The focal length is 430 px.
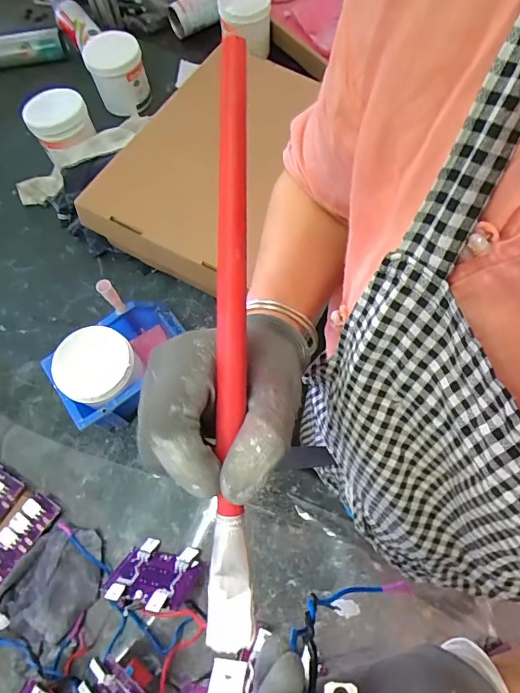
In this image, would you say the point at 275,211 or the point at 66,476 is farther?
the point at 66,476

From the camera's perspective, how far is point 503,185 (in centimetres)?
16.8

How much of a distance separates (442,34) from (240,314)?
139 mm

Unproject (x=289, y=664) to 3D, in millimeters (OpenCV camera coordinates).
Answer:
(14, 156, 212)

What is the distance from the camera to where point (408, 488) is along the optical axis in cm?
27.4

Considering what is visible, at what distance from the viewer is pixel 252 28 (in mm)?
795

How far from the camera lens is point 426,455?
9.99 inches

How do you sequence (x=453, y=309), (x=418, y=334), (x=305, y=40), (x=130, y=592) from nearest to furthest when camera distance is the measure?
1. (x=453, y=309)
2. (x=418, y=334)
3. (x=130, y=592)
4. (x=305, y=40)

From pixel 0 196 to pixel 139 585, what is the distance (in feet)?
2.215

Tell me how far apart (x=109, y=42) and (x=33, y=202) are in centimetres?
34.5

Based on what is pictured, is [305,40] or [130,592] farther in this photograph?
[305,40]

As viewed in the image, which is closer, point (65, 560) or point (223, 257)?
point (223, 257)

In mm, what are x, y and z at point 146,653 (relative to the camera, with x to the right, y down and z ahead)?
(-130, 353, 497)

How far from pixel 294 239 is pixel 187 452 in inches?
7.96

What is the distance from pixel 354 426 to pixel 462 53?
0.628ft

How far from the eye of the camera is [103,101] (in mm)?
812

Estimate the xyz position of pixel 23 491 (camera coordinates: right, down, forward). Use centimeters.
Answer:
(-30.6, 18.8, 56.0)

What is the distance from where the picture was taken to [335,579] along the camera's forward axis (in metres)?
0.516

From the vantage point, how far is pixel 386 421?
0.252 meters

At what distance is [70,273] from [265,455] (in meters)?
0.613

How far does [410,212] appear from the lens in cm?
20.6

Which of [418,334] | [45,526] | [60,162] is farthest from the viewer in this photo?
[60,162]

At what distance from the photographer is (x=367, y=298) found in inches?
9.00
